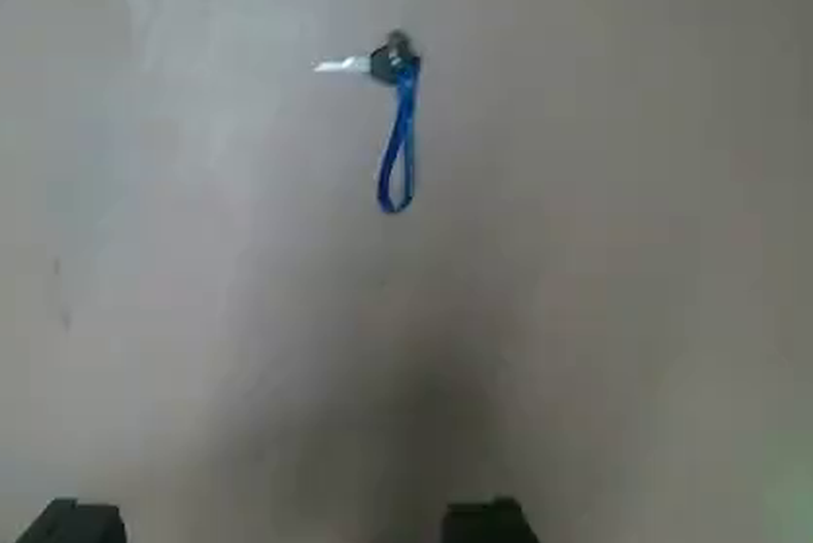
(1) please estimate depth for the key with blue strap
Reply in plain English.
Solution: Estimated at 498mm.
